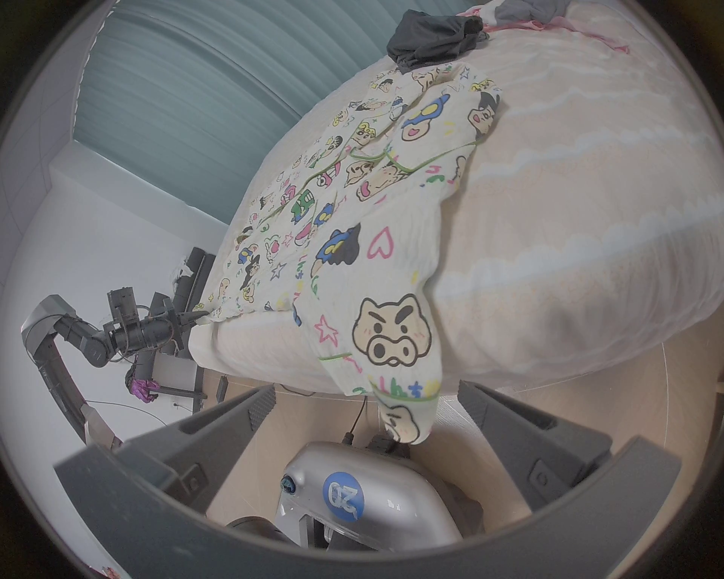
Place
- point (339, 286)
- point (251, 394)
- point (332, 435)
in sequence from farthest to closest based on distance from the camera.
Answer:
point (332, 435) → point (339, 286) → point (251, 394)

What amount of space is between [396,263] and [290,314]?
0.452ft

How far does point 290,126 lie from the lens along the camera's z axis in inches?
48.72

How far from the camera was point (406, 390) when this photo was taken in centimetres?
9.9

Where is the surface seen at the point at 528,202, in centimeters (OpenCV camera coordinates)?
(10.3, -5.4, 9.2)

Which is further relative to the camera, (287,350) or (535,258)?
(287,350)

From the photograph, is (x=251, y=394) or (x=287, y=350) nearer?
(x=251, y=394)

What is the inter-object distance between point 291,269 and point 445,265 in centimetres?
15.7

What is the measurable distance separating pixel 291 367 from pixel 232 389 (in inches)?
57.30

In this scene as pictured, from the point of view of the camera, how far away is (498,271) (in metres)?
0.096

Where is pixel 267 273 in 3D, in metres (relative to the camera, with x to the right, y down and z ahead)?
(-0.126, -0.021, 0.245)

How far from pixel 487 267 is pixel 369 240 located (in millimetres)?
75

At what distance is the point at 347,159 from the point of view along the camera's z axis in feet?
0.743

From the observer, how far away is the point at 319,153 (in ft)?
1.173

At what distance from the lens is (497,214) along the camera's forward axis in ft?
0.336

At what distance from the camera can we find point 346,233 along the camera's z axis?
0.151 meters

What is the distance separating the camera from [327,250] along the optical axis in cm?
16.4

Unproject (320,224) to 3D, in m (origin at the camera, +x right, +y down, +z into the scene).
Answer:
(-0.046, -0.073, 0.211)

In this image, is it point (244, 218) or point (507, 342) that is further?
point (244, 218)

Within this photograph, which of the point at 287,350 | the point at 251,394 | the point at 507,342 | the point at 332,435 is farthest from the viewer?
the point at 332,435

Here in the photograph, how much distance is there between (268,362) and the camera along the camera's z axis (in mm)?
241

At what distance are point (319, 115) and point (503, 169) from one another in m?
0.866

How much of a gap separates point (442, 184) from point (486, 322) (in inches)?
3.48
